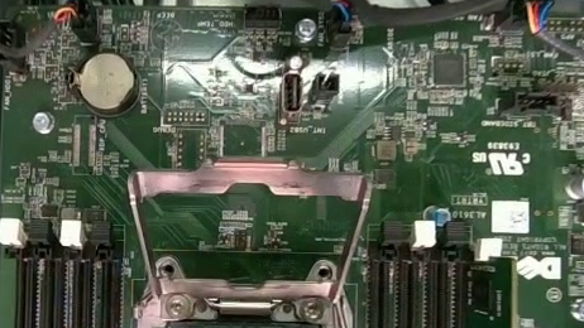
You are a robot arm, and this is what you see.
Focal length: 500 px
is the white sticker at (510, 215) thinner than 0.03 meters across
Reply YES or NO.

YES

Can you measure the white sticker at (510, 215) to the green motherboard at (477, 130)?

0.033 meters

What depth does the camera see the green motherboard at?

0.179 meters

